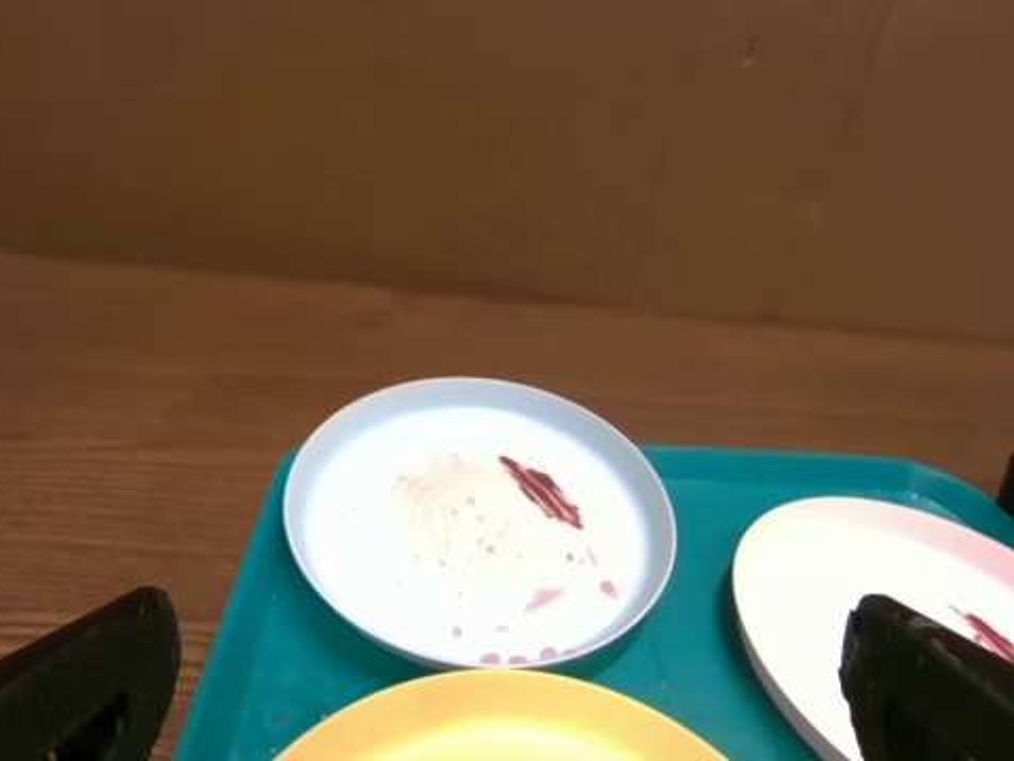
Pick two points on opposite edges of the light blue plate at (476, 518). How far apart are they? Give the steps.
Real size ≈ 18.2 cm
Opposite edges: (286, 523), (674, 523)
Apparent size = 674 - 286 = 388 px
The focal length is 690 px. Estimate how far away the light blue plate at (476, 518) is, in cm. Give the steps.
Depth = focal length · real size / apparent size = 690 · 18.2 / 388 = 32.4 cm
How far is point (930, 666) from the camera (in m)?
0.077
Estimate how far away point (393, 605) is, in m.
0.290
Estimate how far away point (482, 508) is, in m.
0.341
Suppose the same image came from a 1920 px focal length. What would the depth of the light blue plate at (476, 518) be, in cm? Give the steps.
Depth = focal length · real size / apparent size = 1920 · 18.2 / 388 = 90.1 cm
